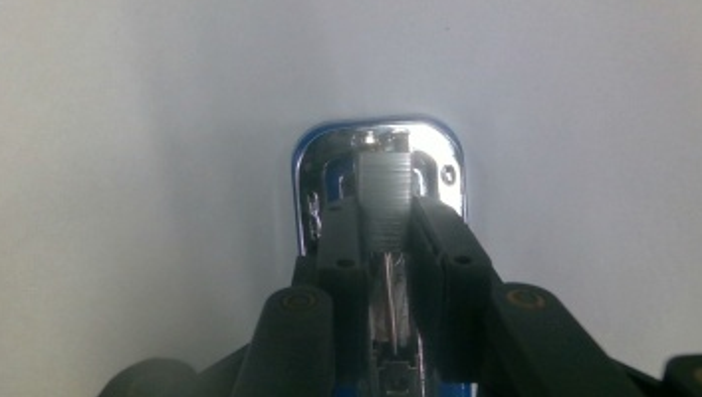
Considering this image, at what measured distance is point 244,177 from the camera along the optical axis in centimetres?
15.3

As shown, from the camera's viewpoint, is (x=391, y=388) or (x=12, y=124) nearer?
(x=391, y=388)

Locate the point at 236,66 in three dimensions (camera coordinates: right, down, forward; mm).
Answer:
(-40, -46, 151)

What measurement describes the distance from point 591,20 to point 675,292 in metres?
0.099

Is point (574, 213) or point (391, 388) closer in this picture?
point (391, 388)

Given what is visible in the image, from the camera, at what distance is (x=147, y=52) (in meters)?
0.152

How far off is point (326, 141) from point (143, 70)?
73 millimetres

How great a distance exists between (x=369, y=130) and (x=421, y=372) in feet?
0.236

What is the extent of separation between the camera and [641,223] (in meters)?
0.151

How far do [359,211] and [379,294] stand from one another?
0.067 feet

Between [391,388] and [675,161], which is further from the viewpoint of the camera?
[675,161]

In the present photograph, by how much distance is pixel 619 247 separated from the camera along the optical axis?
15.1 centimetres

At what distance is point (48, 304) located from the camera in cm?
15.5

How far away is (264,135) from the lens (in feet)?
0.498

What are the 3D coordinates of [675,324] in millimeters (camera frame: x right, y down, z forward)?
(115, 45, 152)

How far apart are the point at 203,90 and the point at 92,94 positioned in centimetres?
4.0

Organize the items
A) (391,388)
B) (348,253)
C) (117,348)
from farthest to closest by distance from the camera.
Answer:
(117,348)
(391,388)
(348,253)

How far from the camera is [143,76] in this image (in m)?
0.152

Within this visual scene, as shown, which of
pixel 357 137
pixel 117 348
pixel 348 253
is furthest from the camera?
pixel 117 348

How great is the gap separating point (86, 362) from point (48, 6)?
0.423 feet

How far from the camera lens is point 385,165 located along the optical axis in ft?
0.318

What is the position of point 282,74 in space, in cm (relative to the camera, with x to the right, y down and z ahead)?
(-2.4, -4.3, 15.1)

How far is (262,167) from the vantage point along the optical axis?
0.500 feet
